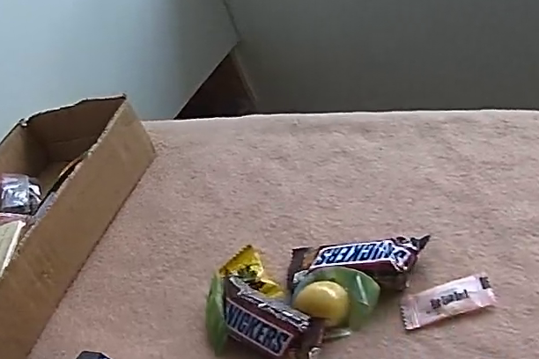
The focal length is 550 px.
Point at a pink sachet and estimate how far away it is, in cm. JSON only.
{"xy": [467, 294], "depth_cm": 27.9}
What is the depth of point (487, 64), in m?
0.82
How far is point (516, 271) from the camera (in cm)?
28.5
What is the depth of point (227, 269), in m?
0.34
